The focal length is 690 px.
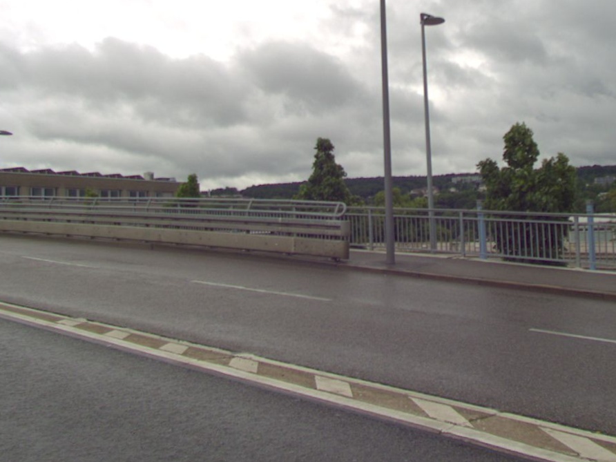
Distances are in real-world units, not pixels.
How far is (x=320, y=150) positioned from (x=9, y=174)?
67.8 metres

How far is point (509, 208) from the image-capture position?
14.1 metres

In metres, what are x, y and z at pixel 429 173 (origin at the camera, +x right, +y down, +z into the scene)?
(3.02, -1.37, 16.79)

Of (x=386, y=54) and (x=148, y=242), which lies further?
(x=148, y=242)

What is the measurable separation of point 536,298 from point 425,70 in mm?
8153

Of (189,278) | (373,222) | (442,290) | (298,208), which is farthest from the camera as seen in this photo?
(298,208)

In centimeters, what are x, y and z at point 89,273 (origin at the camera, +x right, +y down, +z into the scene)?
(-413, 76, 1334)

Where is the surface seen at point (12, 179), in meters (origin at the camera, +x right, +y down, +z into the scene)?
(-31.15, -5.29, 73.71)

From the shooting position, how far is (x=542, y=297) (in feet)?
34.6

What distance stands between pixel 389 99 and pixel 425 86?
3.54m

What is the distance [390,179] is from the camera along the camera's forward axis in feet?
44.4

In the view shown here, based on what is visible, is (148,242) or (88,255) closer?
(88,255)

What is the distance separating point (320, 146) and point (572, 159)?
263 inches

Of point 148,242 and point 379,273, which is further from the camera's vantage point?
point 148,242

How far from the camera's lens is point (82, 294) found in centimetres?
1027

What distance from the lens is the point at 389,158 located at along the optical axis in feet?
44.4

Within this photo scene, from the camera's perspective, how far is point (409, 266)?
44.0 ft

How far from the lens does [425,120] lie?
16773 millimetres

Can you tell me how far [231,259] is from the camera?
15.7 m

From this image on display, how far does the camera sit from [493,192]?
14854 millimetres

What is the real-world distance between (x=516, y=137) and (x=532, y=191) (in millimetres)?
1334

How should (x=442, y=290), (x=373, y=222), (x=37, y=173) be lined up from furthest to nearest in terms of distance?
(x=37, y=173), (x=373, y=222), (x=442, y=290)

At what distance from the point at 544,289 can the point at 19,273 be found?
9246 mm
